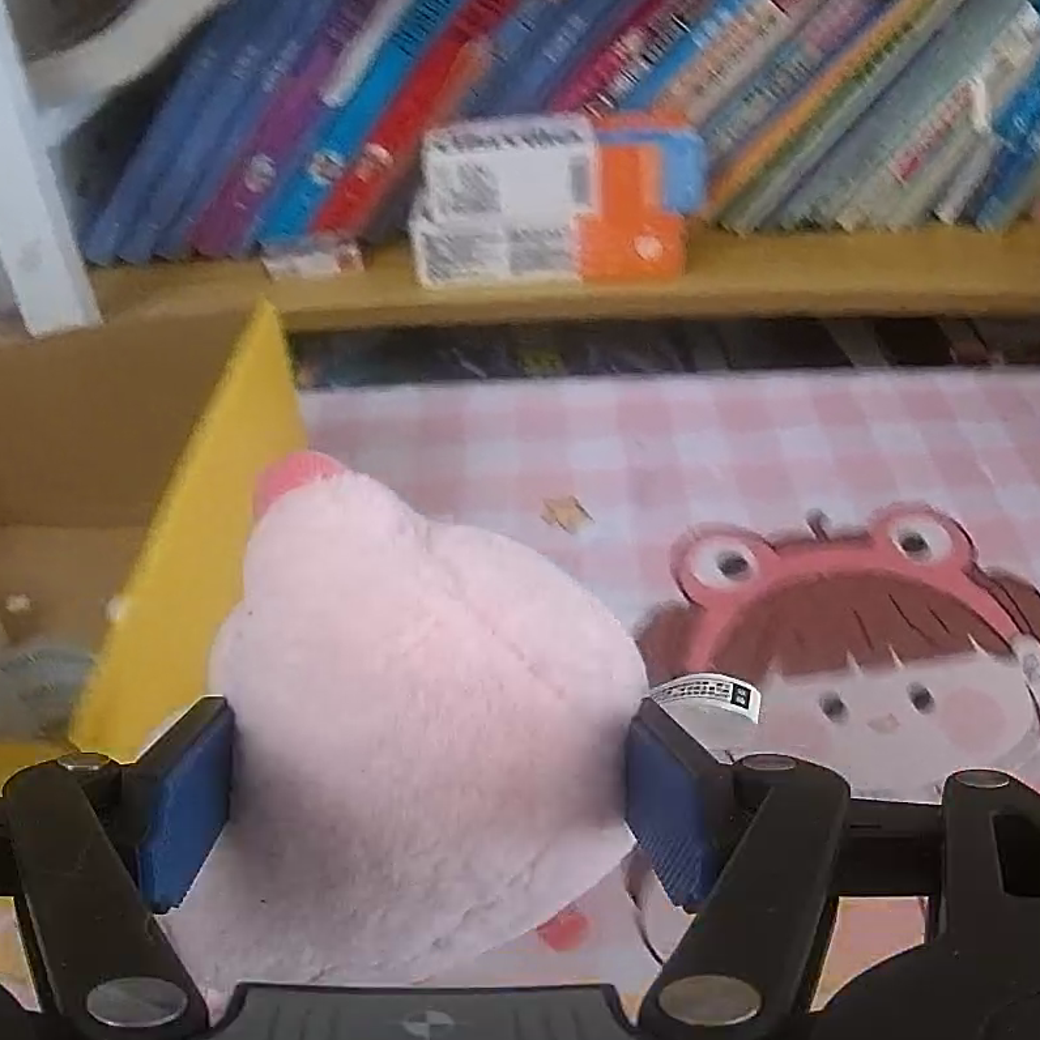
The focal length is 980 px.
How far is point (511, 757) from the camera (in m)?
0.12
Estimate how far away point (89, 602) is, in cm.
42.9
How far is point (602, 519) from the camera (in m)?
0.43
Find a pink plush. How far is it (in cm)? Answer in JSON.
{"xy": [414, 700], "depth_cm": 11.7}
